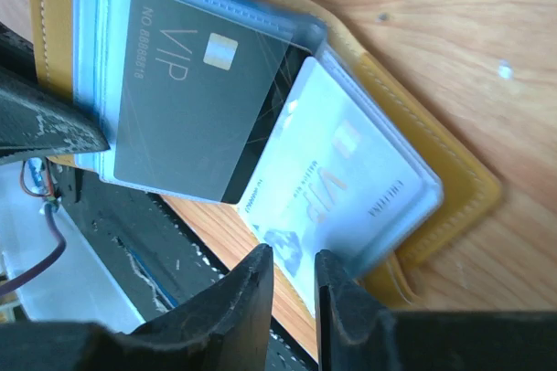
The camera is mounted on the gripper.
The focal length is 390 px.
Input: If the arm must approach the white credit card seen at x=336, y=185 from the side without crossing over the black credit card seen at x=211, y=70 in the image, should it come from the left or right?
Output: right
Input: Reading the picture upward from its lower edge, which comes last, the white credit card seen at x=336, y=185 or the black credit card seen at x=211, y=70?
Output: the black credit card
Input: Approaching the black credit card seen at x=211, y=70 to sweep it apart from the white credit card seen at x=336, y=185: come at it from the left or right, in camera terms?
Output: right
